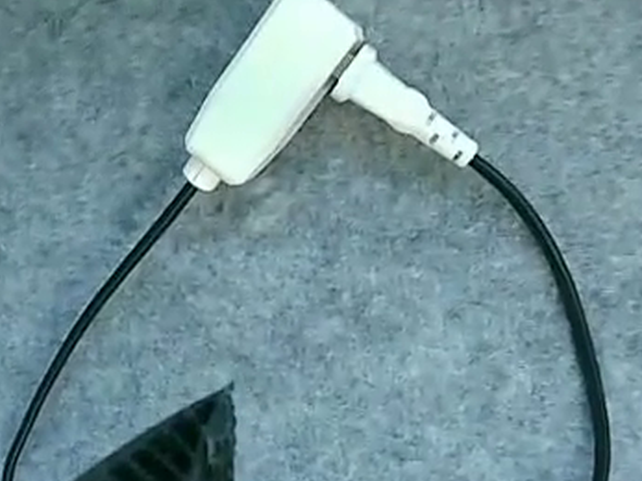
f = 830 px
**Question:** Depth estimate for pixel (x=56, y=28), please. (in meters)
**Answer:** 0.239

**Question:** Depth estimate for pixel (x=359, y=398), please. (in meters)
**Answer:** 0.236

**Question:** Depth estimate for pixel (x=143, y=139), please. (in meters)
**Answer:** 0.238

